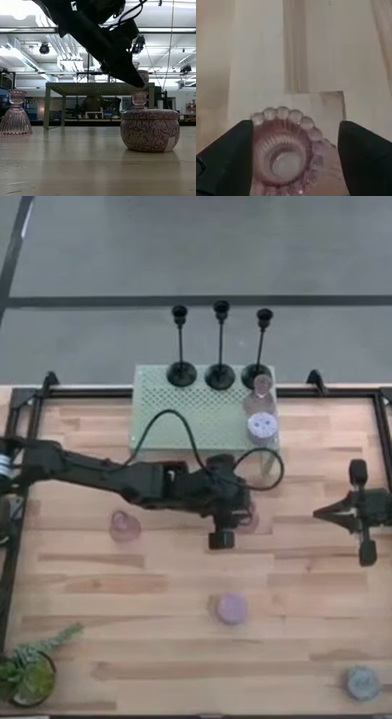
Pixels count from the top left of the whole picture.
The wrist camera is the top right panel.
If I'm looking through this camera, how far away is the point at (247, 82)? Reply in plain English.
=> Estimated at 252 mm.
What is the depth value of the point at (385, 61)? Reply in plain English.
=> Close to 251 mm.
Would the point at (196, 86) be more than 190 mm from the camera in this shot?
=> yes
the point at (289, 91) further from lens than the point at (223, 13)
=> no
Depth of the point at (286, 32) from the viewer? Reply in plain English.
=> It's 271 mm away.
Distance of the point at (272, 77) from the lens? Reply in plain English.
=> The depth is 252 mm.
